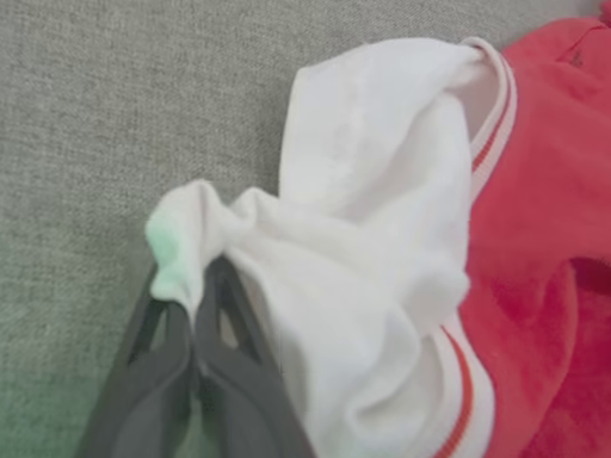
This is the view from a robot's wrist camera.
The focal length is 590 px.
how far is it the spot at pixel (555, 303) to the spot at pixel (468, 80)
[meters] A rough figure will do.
0.06 meters
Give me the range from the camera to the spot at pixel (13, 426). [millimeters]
96 millimeters
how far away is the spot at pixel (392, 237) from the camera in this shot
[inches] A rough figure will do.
5 inches
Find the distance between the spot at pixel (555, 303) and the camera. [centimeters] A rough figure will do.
15 centimeters
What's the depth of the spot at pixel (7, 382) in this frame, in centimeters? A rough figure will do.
10 centimeters
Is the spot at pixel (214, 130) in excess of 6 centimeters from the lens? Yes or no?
yes
